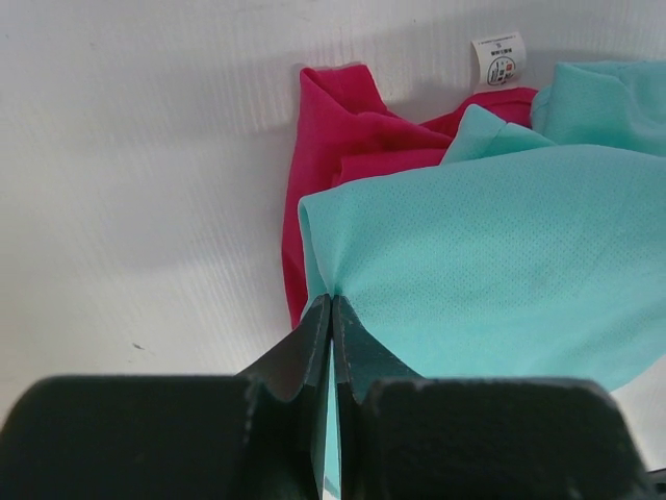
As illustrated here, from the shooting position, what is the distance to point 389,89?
212 mm

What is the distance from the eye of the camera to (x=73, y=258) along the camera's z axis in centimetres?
23.0

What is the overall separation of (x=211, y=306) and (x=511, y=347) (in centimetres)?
17.3

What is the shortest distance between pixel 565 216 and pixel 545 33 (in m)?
0.122

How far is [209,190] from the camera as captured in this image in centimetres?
22.3

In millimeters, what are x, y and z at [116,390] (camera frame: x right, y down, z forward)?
(-18, 11, 32)

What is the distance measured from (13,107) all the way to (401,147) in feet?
0.610

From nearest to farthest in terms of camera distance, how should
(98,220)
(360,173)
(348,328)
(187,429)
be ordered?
(187,429) < (348,328) < (360,173) < (98,220)

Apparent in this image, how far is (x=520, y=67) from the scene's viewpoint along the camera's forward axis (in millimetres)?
209

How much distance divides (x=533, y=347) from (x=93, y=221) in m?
0.234

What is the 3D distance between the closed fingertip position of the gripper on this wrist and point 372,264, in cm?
2.1

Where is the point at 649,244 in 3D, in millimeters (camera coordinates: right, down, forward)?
(116, -5, 150)

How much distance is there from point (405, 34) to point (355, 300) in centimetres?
13.8

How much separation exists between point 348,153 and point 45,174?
0.516 feet

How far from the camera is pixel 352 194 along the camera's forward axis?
153 millimetres

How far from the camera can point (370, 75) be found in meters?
0.199

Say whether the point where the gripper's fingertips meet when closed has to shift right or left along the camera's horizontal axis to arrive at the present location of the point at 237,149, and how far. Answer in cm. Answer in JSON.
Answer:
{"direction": "left", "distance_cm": 5.0}

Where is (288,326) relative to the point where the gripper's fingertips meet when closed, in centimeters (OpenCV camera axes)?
(-2.9, 2.9, 12.0)

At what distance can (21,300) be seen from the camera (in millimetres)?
237

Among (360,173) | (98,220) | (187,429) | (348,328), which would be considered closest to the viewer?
(187,429)

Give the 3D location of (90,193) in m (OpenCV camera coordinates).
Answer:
(-0.131, -0.034, 0.216)

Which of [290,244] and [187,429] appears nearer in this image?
[187,429]

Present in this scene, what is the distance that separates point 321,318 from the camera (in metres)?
0.117

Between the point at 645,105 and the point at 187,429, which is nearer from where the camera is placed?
the point at 187,429

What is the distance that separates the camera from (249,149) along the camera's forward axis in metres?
0.216

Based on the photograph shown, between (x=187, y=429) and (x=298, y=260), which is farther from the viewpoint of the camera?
(x=298, y=260)

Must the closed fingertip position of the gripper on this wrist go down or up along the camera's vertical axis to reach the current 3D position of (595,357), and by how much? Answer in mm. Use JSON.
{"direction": "down", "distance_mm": 32}
